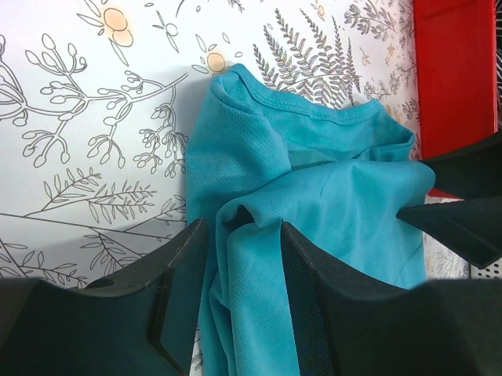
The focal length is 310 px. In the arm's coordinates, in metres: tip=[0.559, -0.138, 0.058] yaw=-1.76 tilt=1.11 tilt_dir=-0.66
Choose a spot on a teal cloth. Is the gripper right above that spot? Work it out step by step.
Teal cloth: pixel (328, 171)
Going straight down, the gripper lands at: (227, 226)
Gap right in the picture ≈ 0.080 m
Gap up in the picture ≈ 0.034 m
Picture right, in the arm's axes = (cos(yaw), sin(yaw)) = (cos(-1.76), sin(-1.76)) = (-0.188, -0.982)
Picture up, in the arm's axes = (-sin(yaw), cos(yaw)) = (0.982, -0.188)
Move = gap right × picture right + gap up × picture up = 0.080 × (-0.188, -0.982) + 0.034 × (0.982, -0.188) = (0.018, -0.085) m
New position = tip + move = (0.559, -0.138) + (0.018, -0.085) = (0.577, -0.223) m
Distance to move = √(0.018² + (-0.085)²) = 0.087 m
Lined up (within 0.02 m)? 0.087 ≥ 0.02, so no
